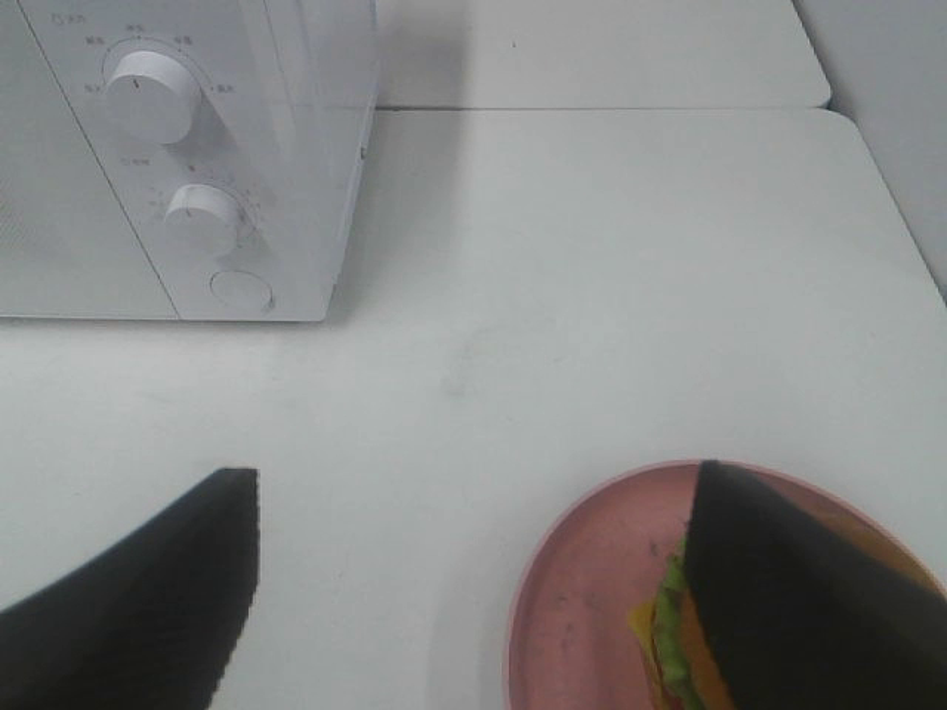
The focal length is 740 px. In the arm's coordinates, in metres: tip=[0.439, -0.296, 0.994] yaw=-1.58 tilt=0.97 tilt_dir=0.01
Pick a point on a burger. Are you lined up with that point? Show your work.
Burger: at (669, 641)
Spot straight below the gripper: below the picture
Error right in the picture ≈ 0.078 m
Error up in the picture ≈ 0.022 m
Picture right, in the arm's axes = (cos(yaw), sin(yaw)) = (cos(-1.58), sin(-1.58)) = (-0.009, -1.000)
Picture up, in the arm's axes = (-sin(yaw), cos(yaw)) = (1.000, -0.009)
Move = error right · picture right + error up · picture up = 0.078 · (-0.009, -1.000) + 0.022 · (1.000, -0.009) = (0.021, -0.078) m
New position = tip + move = (0.439, -0.296) + (0.021, -0.078) = (0.460, -0.374) m
Length of the move = √(0.021² + (-0.078)²) = 0.081 m
Lined up (within 0.02 m)? 0.081 ≥ 0.02, so no
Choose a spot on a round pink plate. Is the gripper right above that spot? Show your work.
Round pink plate: at (585, 593)
Spot straight below the gripper: below the picture
Error right in the picture ≈ 0.054 m
Error up in the picture ≈ 0.056 m
Picture right, in the arm's axes = (cos(yaw), sin(yaw)) = (cos(-1.58), sin(-1.58)) = (-0.009, -1.000)
Picture up, in the arm's axes = (-sin(yaw), cos(yaw)) = (1.000, -0.009)
Move = error right · picture right + error up · picture up = 0.054 · (-0.009, -1.000) + 0.056 · (1.000, -0.009) = (0.056, -0.055) m
New position = tip + move = (0.439, -0.296) + (0.056, -0.055) = (0.495, -0.351) m
Length of the move = √(0.056² + (-0.055)²) = 0.078 m
Lined up (within 0.02 m)? 0.078 ≥ 0.02, so no
